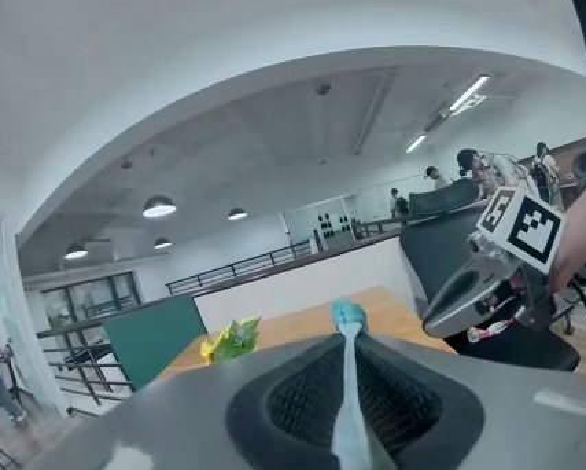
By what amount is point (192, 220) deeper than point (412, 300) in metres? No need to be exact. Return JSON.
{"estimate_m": 5.19}

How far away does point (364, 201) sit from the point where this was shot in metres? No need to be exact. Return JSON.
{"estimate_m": 5.53}

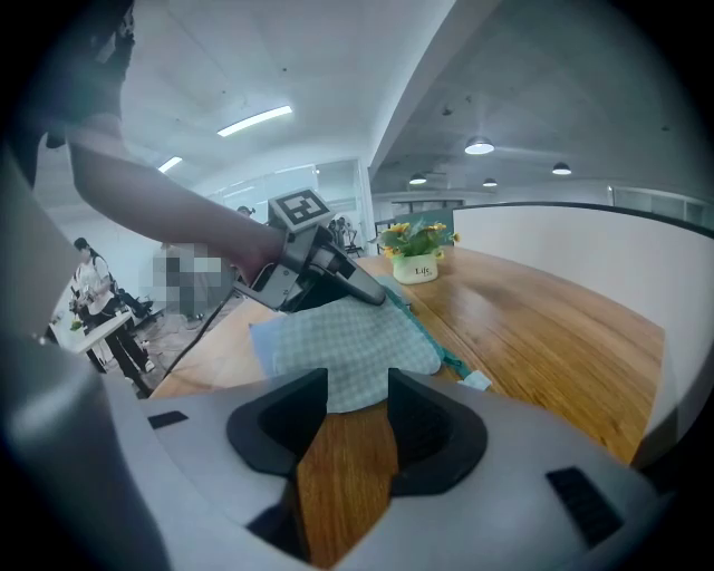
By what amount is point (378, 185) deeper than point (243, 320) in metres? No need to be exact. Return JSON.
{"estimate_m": 3.95}

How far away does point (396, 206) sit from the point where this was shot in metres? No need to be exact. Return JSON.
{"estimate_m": 4.65}

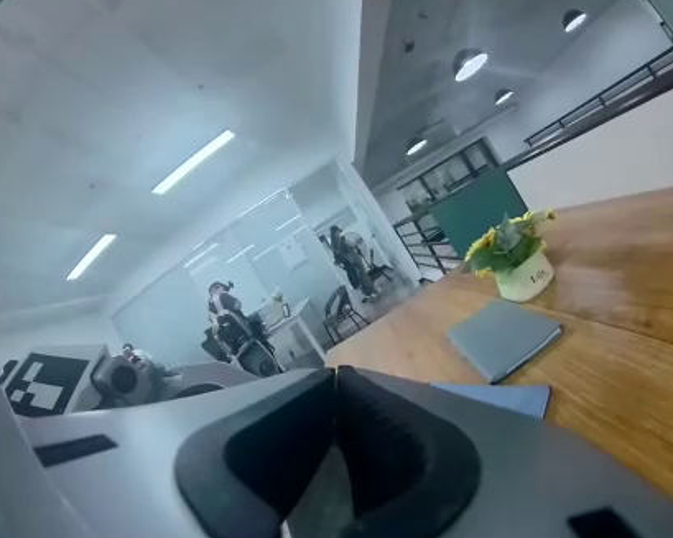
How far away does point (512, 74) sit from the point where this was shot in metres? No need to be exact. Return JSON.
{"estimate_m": 3.75}

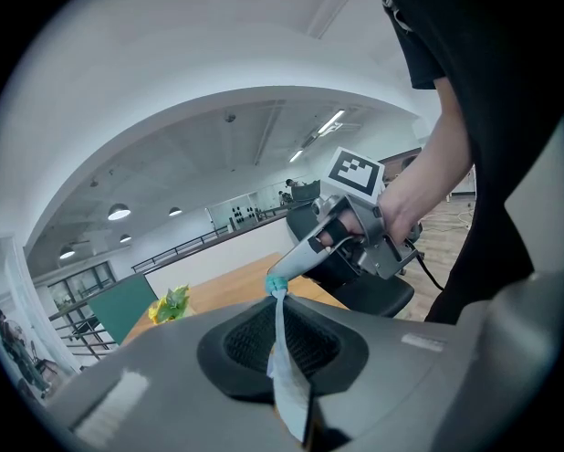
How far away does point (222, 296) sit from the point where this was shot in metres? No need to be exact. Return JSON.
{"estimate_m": 0.60}

